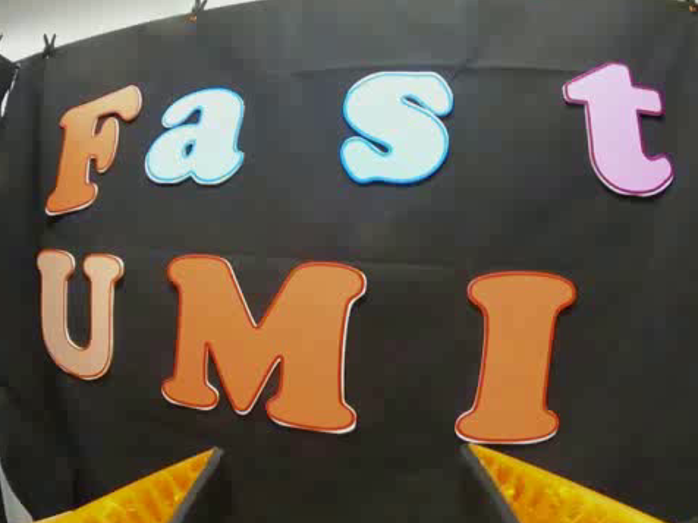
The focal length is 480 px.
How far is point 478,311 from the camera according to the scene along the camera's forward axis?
67.3 cm

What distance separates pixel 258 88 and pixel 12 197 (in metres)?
0.637

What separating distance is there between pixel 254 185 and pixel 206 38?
16.42 inches

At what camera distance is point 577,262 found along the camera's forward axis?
2.134 ft

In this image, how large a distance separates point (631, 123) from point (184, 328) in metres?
0.862

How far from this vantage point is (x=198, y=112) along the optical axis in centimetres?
82.4

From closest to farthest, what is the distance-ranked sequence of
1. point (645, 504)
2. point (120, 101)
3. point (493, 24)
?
point (645, 504) < point (493, 24) < point (120, 101)

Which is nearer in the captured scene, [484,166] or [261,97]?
[484,166]

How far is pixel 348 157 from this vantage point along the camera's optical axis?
0.747m

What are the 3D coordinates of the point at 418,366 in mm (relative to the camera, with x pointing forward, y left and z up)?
(680, -104, -179)

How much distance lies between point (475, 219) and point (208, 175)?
461 millimetres

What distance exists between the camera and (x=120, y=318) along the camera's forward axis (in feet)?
2.622

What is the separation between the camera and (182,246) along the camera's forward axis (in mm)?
788

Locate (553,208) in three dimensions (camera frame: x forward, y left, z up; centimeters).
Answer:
(67.0, -31.4, 8.9)

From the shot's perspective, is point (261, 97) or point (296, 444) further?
point (261, 97)

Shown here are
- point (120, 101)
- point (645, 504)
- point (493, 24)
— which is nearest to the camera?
point (645, 504)

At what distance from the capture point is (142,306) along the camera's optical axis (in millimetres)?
791

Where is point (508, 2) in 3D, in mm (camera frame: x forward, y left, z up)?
(741, -310, 562)

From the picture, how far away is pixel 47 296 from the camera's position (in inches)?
33.00

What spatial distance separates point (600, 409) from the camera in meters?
0.604

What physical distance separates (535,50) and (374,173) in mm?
397

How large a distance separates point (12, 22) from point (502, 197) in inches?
71.75
